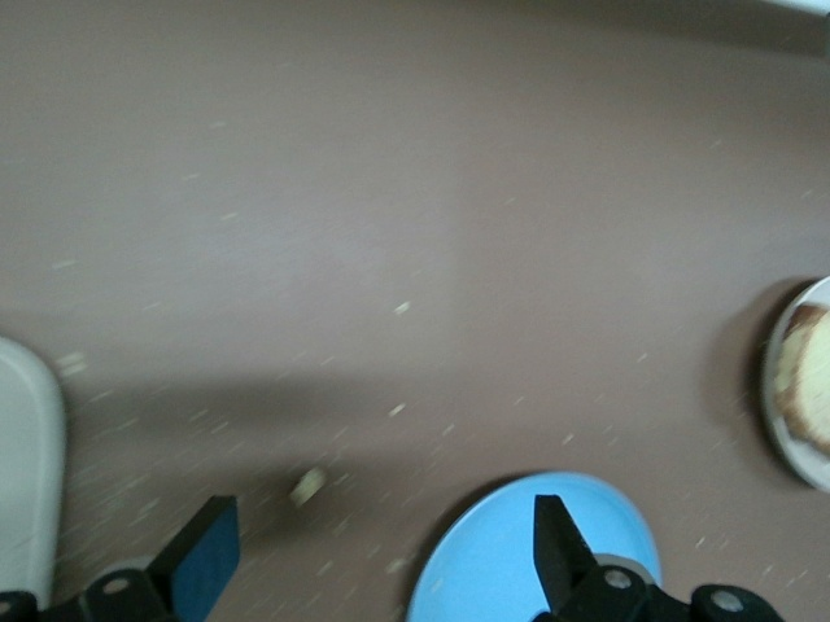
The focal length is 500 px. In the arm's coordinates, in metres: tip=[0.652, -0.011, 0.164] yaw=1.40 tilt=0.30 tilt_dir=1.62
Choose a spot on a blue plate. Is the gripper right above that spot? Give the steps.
Blue plate: at (480, 577)
Going straight down, the gripper lands at: (328, 406)
Offset right in the picture ≈ 0.104 m
Offset up in the picture ≈ -0.131 m
Picture right, in the arm's axes = (cos(yaw), sin(yaw)) = (cos(1.40), sin(1.40)) = (0.170, 0.985)
Picture up, in the arm's axes = (-sin(yaw), cos(yaw)) = (-0.985, 0.170)
Move = offset right × picture right + offset up × picture up = 0.104 × (0.170, 0.985) + (-0.131) × (-0.985, 0.170) = (0.147, 0.080) m
New position = tip + move = (0.652, -0.011) + (0.147, 0.080) = (0.799, 0.069) m
Length of the move = √(0.147² + 0.080²) = 0.167 m
Lined up (within 0.02 m)? 0.167 ≥ 0.02, so no
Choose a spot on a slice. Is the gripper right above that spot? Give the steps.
Slice: at (802, 376)
Going straight down, the gripper lands at: (328, 406)
Offset right in the picture ≈ 0.365 m
Offset up in the picture ≈ 0.003 m
Picture right, in the arm's axes = (cos(yaw), sin(yaw)) = (cos(1.40), sin(1.40)) = (0.170, 0.985)
Picture up, in the arm's axes = (-sin(yaw), cos(yaw)) = (-0.985, 0.170)
Move = offset right × picture right + offset up × picture up = 0.365 × (0.170, 0.985) + 0.003 × (-0.985, 0.170) = (0.059, 0.360) m
New position = tip + move = (0.652, -0.011) + (0.059, 0.360) = (0.711, 0.349) m
Length of the move = √(0.059² + 0.360²) = 0.365 m
Lined up (within 0.02 m)? 0.365 ≥ 0.02, so no
